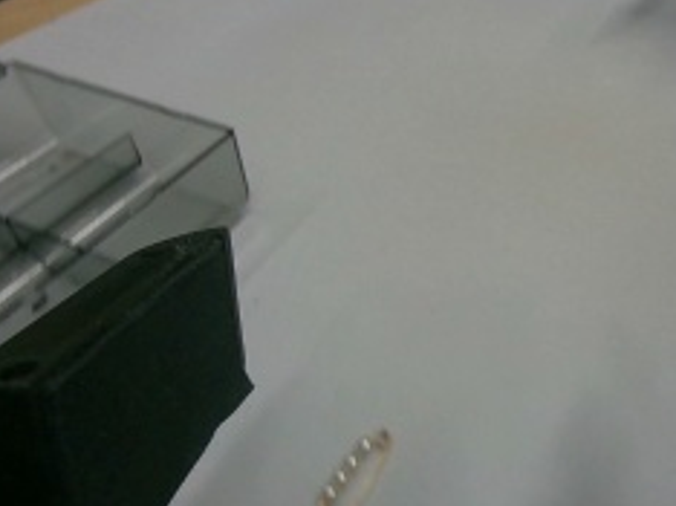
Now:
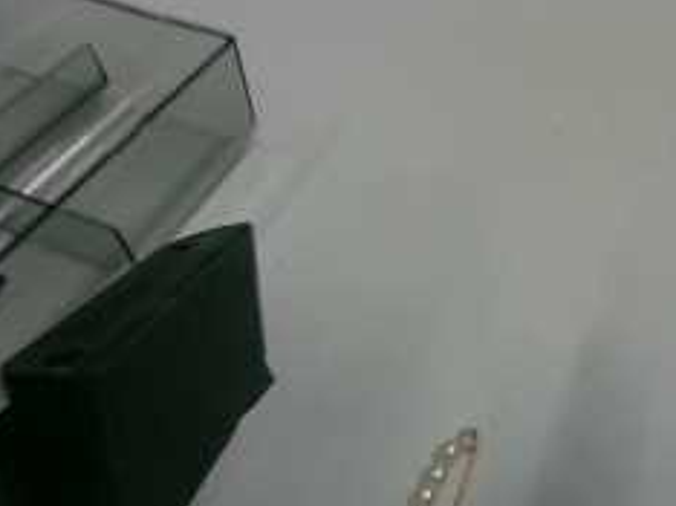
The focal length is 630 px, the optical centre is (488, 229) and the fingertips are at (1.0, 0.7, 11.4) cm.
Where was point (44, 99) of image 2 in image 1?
[92, 174]
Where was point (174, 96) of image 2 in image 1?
[184, 173]
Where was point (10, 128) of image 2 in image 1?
[65, 195]
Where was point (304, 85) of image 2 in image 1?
[294, 167]
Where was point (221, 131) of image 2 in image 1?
[221, 200]
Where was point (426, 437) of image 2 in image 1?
[350, 437]
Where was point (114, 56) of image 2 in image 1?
[147, 143]
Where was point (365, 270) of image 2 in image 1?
[324, 310]
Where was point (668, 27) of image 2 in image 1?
[604, 120]
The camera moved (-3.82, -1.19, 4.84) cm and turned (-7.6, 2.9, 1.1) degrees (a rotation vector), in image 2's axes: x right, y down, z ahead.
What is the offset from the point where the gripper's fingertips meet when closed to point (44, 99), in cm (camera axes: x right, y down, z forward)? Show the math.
Match in image 1: (92, 174)
Lens distortion: small
Corrected for the turn = (92, 174) rotated by (7.6, -2.9, -1.1) degrees = (35, 93)
Disparity in x = 35 − 44 = -9 px, too small to triangulate
Estimated depth ≈ 19.8 cm
Right of the camera = (x − centre x) × depth ÷ focal length = (44 − 488) × 19.8 ÷ 630 = -14.0 cm
Down from the camera = (y − centre y) × depth ÷ focal length = (99 − 229) × 19.8 ÷ 630 = -4.1 cm
Offset = (right, down, depth) − fingertips = (-14.0, -4.1, 19.8) − (1.0, 0.7, 11.4) = (-15.0, -4.8, 8.4) cm
Would the fingertips close on that exact spot? no
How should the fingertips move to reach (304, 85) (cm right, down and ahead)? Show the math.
Match in image 1: (294, 167)
Lens distortion: small
Corrected for the turn = (294, 167) rotated by (7.6, -2.9, -1.1) degrees = (252, 83)
Disparity in x = 252 − 304 = -52 px
Pixels from centre = 252 − 488 = -236 px
Depth = (focal length × move right − pixels from centre × move ahead) ÷ disparity = (630 × (-3.82) − (-236) × 4.84) ÷ (-52) = (-2406.6 − (-1142.24)) ÷ (-52) = -1264.36 ÷ (-52) = 24.3 cm
Right of the camera = (x − centre x) × depth ÷ focal length = (304 − 488) × 24.3 ÷ 630 = -7.1 cm
Down from the camera = (y − centre y) × depth ÷ focal length = (85 − 229) × 24.3 ÷ 630 = -5.6 cm
Offset = (right, down, depth) − fingertips = (-7.1, -5.6, 24.3) − (1.0, 0.7, 11.4) = (-8.1, -6.3, 12.9) cm
Would the fingertips close on that exact spot? no
